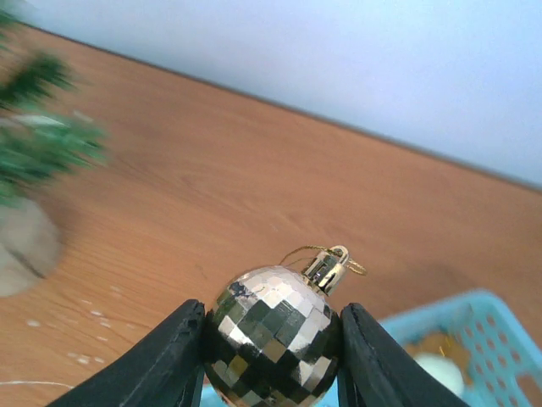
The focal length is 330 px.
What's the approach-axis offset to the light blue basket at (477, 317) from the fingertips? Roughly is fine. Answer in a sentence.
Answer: Along the gripper's pointing direction, the light blue basket lies ahead of the fingertips by 144 millimeters.
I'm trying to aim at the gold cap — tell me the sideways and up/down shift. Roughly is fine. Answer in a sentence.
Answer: In the plane normal to the approach direction, the tool must move to align with the gold cap by 13 millimeters right and 14 millimeters up.
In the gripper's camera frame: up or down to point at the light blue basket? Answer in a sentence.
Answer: For the fingers to point right at the light blue basket, the wrist-cam view says move down.
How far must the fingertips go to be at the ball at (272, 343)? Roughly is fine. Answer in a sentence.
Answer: Right now, the ball at (272, 343) is 18 millimeters from the gripper tips.
